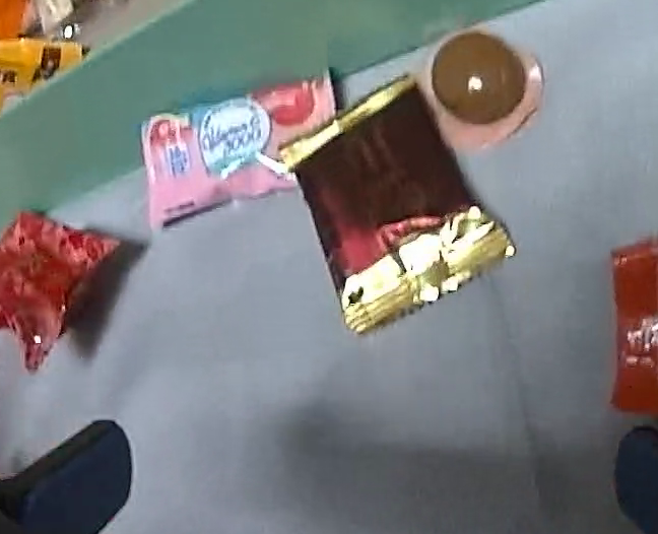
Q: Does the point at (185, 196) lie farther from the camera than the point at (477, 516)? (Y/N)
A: Y
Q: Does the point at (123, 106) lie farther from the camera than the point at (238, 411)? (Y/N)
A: Y
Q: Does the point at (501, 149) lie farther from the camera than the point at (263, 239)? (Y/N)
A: N
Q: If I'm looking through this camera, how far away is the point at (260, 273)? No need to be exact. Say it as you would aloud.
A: nine inches
